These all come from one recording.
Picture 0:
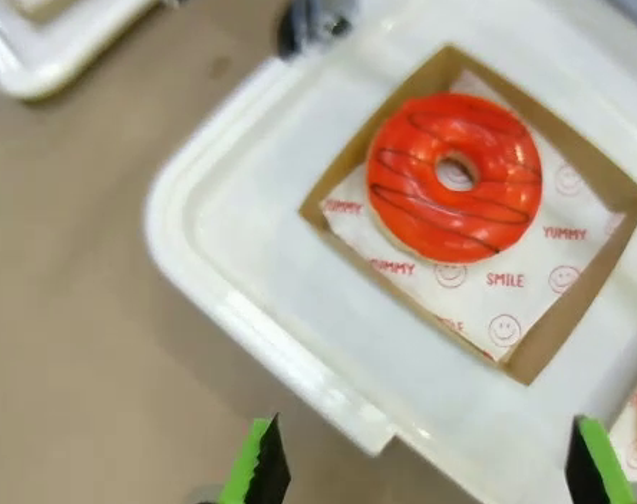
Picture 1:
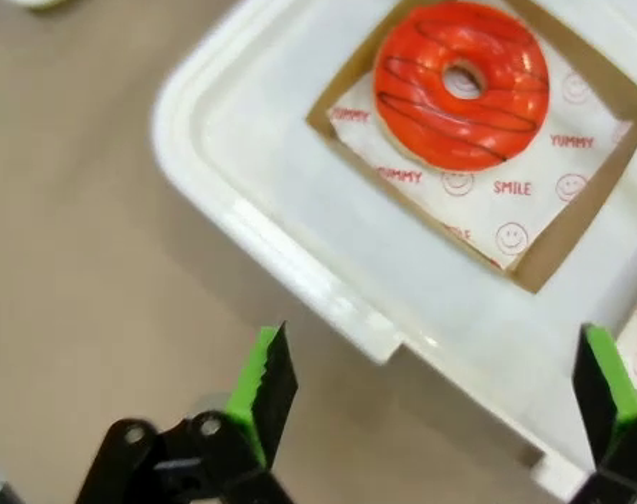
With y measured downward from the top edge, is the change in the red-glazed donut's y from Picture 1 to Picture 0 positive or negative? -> positive
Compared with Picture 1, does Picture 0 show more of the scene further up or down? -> up
